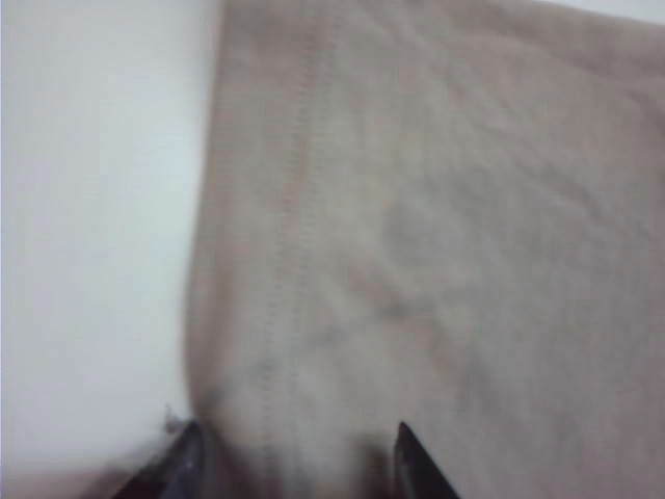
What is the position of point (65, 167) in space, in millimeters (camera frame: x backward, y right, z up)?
(-108, -63, 19)

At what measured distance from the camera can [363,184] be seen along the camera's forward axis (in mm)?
122

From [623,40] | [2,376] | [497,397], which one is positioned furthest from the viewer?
[623,40]

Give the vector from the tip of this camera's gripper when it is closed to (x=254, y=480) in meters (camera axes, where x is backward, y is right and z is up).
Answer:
(-0.011, -0.010, -0.014)

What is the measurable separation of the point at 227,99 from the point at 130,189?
0.105 feet

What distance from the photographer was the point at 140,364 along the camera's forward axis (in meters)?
0.107

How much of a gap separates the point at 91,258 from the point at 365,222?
0.212 feet

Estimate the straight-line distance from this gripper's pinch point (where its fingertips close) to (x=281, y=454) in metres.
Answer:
0.016

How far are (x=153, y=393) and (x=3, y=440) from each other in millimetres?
31

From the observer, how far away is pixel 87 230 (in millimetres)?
108

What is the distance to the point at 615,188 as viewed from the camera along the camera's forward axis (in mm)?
136

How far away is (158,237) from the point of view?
11.1cm

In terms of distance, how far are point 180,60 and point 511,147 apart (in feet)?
0.295

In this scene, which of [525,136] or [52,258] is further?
[525,136]

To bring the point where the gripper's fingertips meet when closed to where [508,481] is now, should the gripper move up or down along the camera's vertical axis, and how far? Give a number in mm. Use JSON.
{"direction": "down", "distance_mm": 21}

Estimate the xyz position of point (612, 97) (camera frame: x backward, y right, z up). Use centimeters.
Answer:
(-14.0, 8.0, 4.5)

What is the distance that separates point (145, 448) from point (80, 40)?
0.096 metres

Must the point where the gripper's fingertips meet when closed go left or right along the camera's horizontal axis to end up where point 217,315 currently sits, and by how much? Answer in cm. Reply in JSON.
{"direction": "left", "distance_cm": 2.0}

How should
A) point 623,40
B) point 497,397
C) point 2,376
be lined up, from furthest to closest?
point 623,40, point 497,397, point 2,376

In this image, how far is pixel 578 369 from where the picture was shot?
128 mm

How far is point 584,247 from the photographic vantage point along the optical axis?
13.2 cm

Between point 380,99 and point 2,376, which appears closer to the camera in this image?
point 2,376

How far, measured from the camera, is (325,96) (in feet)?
0.402

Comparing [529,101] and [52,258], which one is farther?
[529,101]

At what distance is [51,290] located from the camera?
10.5 cm

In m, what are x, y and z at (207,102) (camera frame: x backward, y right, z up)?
(-0.116, -0.033, 0.036)

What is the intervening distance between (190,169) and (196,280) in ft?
0.087
